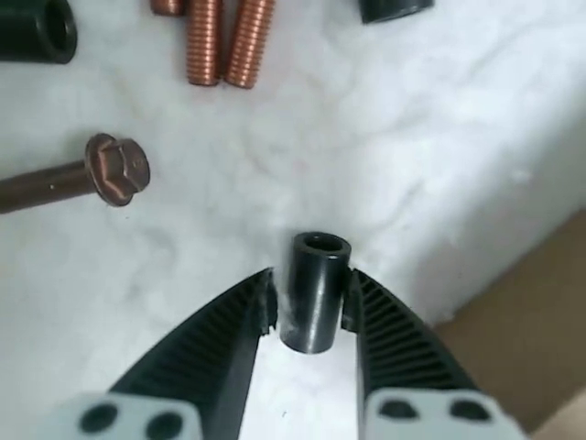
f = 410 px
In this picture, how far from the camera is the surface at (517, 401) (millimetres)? It's about 105 mm away.
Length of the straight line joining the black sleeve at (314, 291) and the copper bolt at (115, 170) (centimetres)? approx 6.6 cm
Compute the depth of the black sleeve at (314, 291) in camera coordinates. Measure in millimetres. 121 mm from the camera.
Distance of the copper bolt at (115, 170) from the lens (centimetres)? About 11.6 cm from the camera.
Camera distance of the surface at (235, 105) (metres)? That's 0.122 m.
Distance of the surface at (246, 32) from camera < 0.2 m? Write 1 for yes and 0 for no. 1
